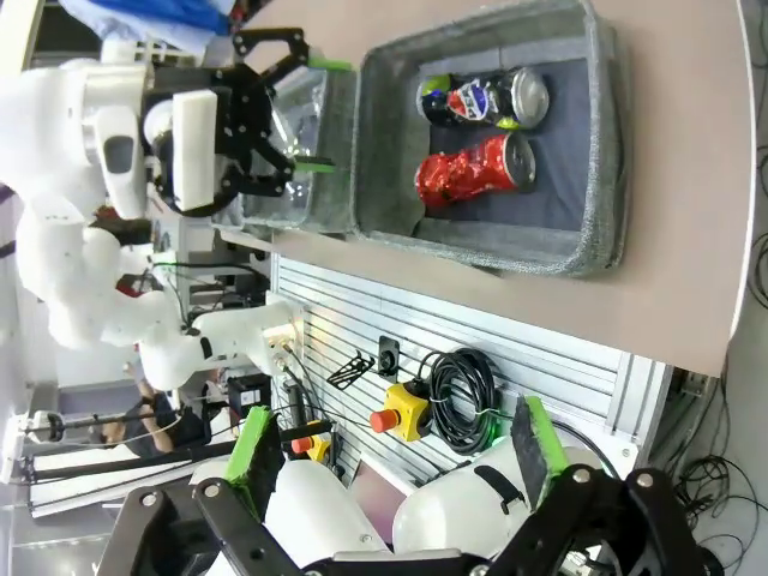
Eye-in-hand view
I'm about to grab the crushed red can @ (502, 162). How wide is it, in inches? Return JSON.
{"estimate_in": 1.8}
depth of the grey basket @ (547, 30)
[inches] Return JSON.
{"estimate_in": 12.7}
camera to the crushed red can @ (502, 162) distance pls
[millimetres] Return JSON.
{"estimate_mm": 365}
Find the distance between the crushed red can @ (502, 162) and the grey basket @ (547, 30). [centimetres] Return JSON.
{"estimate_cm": 13.4}
